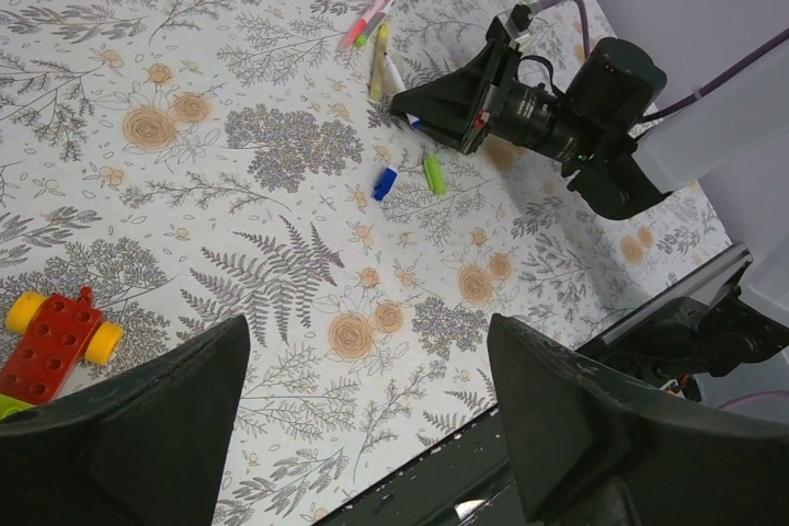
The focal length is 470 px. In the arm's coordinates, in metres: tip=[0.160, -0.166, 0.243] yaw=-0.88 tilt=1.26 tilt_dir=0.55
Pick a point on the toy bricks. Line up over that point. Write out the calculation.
Toy bricks: pixel (52, 343)
Where the gripper would land: (240, 393)
Error right in the picture ≈ -0.121 m
Error up in the picture ≈ 0.021 m
Picture right, in the arm's axes = (cos(yaw), sin(yaw)) = (cos(-0.88), sin(-0.88)) = (0.637, -0.771)
Picture up, in the arm's axes = (-sin(yaw), cos(yaw)) = (0.771, 0.637)
Move = error right × picture right + error up × picture up = -0.121 × (0.637, -0.771) + 0.021 × (0.771, 0.637) = (-0.061, 0.107) m
Goal = tip + move = (0.160, -0.166) + (-0.061, 0.107) = (0.099, -0.059) m
Distance to move = √((-0.061)² + 0.107²) = 0.123 m
Already lined up (within 0.02 m)? 0.123 ≥ 0.02, so no
